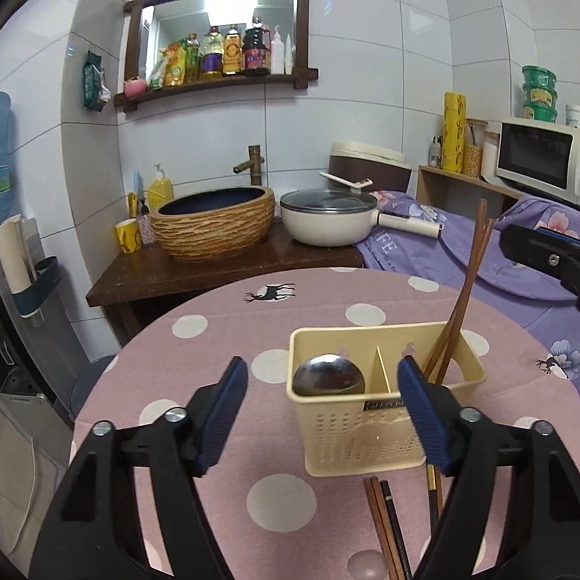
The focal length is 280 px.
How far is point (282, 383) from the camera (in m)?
0.357
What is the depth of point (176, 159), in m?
0.849
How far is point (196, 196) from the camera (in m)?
0.849
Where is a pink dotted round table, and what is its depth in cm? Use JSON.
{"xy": [215, 357], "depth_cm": 39.4}
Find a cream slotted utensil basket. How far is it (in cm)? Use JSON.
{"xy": [366, 440], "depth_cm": 19.5}
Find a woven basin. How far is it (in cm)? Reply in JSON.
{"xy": [215, 228], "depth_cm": 61.9}
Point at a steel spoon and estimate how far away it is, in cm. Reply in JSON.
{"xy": [329, 382], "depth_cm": 16.5}
